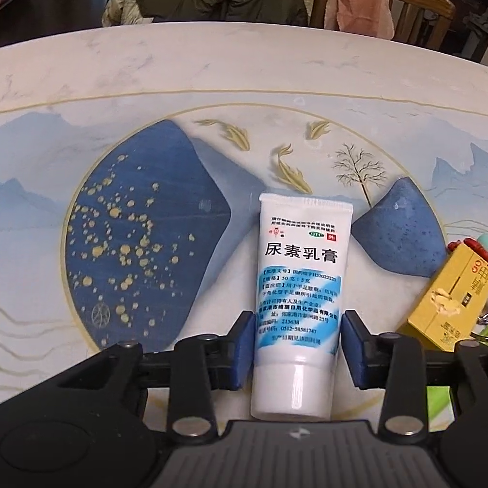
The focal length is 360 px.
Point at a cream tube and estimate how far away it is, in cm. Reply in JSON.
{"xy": [303, 232], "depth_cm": 16.9}
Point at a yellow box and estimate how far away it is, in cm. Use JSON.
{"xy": [448, 309], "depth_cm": 16.8}
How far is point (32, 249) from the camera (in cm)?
17.5
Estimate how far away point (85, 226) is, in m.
0.192
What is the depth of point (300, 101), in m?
0.317
